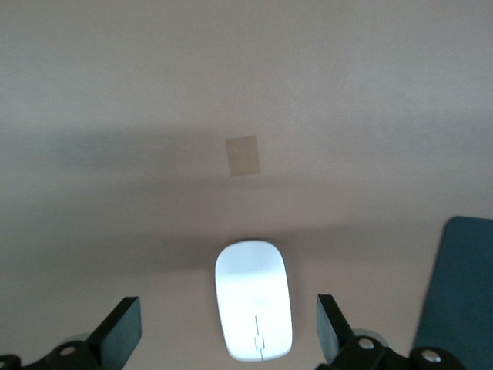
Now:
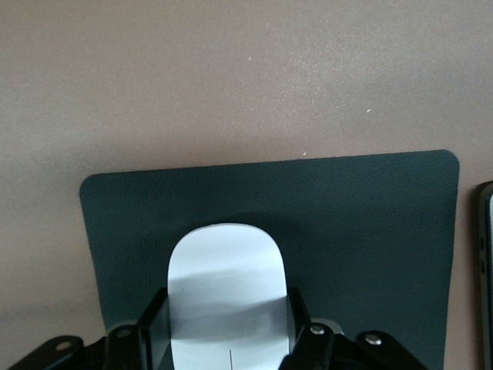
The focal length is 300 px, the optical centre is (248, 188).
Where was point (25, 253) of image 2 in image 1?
[391, 257]
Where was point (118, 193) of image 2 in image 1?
[463, 230]
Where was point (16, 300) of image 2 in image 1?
[373, 285]
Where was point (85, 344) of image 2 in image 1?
on the gripper
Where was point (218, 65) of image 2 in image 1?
out of view
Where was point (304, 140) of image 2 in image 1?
out of view
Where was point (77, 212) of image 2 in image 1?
[433, 237]
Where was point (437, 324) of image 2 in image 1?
out of view
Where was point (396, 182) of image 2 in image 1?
out of view
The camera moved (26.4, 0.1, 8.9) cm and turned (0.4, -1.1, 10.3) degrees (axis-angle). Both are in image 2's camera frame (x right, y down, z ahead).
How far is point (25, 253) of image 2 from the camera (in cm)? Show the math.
Same point in image 1: (391, 257)
Lens distortion: small
Corrected for the turn = (391, 257) rotated by (-0.4, 1.1, -10.3) degrees = (409, 232)
Shift in x = 409 − 25 = 384 px
Pixels from centre = 409 − 248 = 161 px
Depth = (focal length × move right − pixels from centre × move ahead) ÷ shift = (300 × 26.4 − 161 × 8.9) ÷ 384 = (7920 − 1432.9) ÷ 384 = 6487.1 ÷ 384 = 16.9 cm
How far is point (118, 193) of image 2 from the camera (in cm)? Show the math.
Same point in image 1: (463, 230)
Lens distortion: small
Corrected for the turn = (463, 230) rotated by (-0.4, 1.1, -10.3) degrees = (476, 193)
Shift in x = 476 − 118 = 358 px
Pixels from centre = 476 − 248 = 228 px
Depth = (focal length × move right − pixels from centre × move ahead) ÷ shift = (300 × 26.4 − 228 × 8.9) ÷ 358 = (7920 − 2029.2) ÷ 358 = 5890.8 ÷ 358 = 16.5 cm
